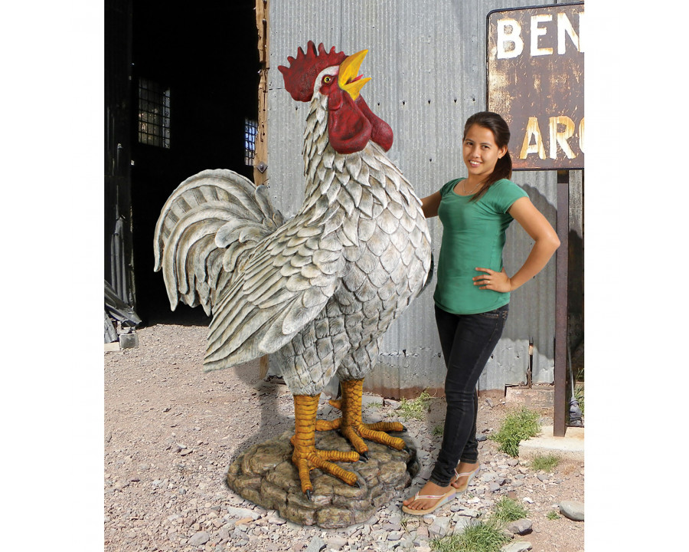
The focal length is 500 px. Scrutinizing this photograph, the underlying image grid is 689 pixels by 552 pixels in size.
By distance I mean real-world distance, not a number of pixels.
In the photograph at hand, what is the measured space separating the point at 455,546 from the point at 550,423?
1.28 metres

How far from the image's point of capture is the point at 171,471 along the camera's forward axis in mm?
2428

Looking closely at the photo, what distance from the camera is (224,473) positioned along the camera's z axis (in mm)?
2402

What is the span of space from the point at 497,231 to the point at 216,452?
5.91 ft

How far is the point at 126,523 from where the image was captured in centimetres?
205

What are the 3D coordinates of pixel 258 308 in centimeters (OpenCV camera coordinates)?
(-31, 12, 181)

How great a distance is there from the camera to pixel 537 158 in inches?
95.3

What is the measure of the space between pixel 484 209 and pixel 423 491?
1.18 meters

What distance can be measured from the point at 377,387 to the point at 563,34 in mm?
2313

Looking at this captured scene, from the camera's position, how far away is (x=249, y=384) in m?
3.60

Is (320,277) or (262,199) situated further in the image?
(262,199)

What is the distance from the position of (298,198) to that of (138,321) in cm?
220

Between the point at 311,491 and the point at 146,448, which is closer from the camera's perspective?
the point at 311,491

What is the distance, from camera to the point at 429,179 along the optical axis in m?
3.18

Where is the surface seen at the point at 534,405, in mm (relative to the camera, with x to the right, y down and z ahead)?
(1202, 820, 3158)

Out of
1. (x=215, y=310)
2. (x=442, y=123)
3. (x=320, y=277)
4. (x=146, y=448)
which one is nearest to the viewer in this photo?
(x=320, y=277)

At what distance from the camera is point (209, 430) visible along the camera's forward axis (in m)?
2.88

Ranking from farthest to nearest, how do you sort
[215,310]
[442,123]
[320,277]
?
[442,123] → [215,310] → [320,277]

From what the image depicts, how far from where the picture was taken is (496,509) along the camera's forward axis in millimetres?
2072

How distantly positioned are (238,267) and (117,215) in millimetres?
2920

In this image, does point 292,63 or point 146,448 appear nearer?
point 292,63

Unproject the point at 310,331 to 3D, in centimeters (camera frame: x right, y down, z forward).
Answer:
(-13, 21, 190)

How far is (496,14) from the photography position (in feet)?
7.76
